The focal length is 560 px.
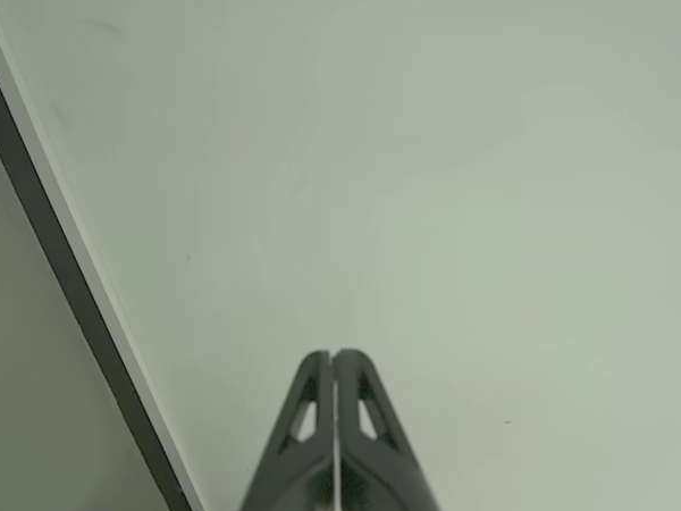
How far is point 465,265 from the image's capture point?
2.339 ft

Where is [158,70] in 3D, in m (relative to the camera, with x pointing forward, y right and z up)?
(0.644, -0.205, 0.207)

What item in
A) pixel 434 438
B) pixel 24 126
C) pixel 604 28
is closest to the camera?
pixel 604 28

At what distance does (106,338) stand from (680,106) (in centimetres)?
77.9

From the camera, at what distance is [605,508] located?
0.863m

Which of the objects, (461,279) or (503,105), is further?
(461,279)

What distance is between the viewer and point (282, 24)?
61.7cm

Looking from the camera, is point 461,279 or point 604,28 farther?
point 461,279

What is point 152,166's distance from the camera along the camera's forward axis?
690 millimetres

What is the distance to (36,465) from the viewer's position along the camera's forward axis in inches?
25.82

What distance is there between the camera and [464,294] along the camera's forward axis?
0.728 m

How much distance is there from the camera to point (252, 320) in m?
0.768

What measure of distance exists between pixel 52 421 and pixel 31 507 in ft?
0.362

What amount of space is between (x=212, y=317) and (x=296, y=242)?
0.170 meters

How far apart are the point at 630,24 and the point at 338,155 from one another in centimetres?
32.6

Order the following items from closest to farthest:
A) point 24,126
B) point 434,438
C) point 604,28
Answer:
point 604,28
point 24,126
point 434,438

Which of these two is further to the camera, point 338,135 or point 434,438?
point 434,438

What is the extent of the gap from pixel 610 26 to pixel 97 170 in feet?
1.966

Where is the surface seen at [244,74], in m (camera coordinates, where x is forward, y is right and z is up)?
(0.640, -0.107, 0.200)

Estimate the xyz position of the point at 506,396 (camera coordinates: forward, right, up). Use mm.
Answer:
(789, 241, -204)

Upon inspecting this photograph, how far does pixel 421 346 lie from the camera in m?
0.767

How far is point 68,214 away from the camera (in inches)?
28.04

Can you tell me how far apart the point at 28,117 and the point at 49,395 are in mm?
352
